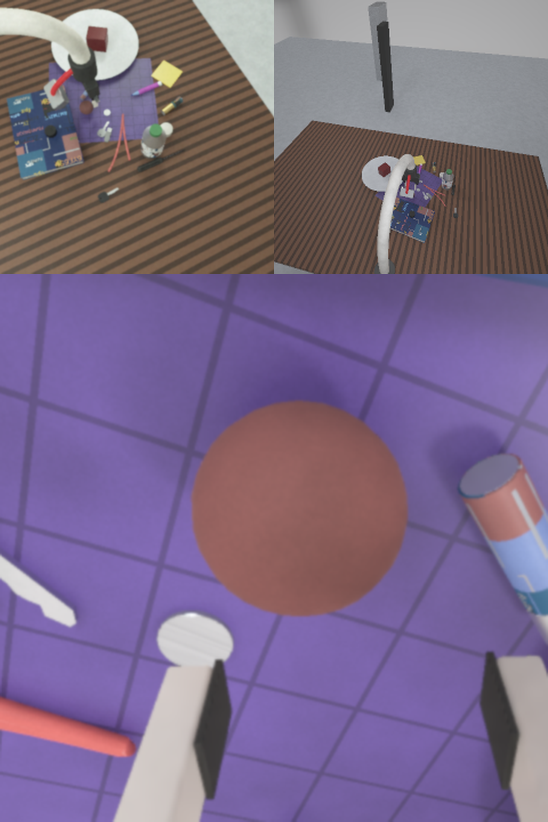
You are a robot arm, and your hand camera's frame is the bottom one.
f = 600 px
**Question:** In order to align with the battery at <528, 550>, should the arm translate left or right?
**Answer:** Right

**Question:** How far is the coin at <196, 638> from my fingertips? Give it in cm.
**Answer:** 6.2 centimetres

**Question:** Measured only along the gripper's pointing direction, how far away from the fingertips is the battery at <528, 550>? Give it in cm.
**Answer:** 2.8 centimetres

